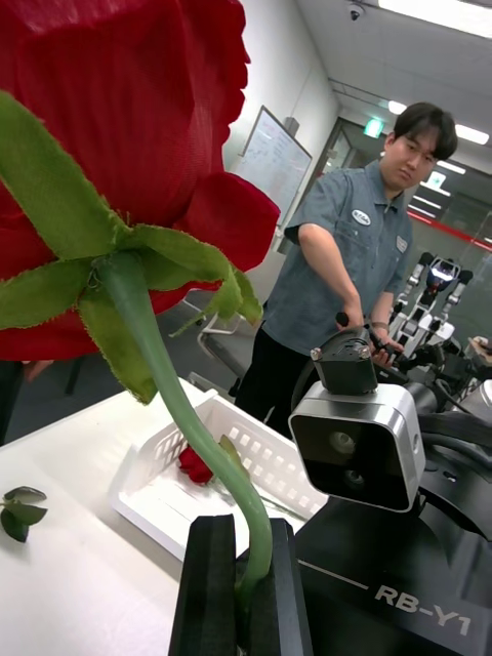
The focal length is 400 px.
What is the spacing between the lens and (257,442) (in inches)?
29.79

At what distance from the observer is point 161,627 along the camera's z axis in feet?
1.540

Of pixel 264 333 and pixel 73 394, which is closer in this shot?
pixel 264 333

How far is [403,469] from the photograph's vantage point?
0.451 feet

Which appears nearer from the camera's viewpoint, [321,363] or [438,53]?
[321,363]

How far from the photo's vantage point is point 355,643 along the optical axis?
140mm

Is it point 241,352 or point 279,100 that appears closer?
point 241,352

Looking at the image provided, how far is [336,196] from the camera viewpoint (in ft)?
3.665

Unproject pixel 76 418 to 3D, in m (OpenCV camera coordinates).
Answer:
(-0.307, 0.166, 0.734)

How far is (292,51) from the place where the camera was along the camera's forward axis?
3799 mm

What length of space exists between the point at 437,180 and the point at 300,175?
66.27 inches

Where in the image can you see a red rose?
(114, 132)

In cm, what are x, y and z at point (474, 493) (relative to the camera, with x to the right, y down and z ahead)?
(11.2, 8.1, 19.4)

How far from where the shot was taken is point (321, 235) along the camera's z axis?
1.060m

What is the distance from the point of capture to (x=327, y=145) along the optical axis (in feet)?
18.252

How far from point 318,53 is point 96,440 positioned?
4.854m

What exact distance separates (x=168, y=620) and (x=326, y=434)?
1.550 ft

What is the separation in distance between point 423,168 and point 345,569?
1148mm
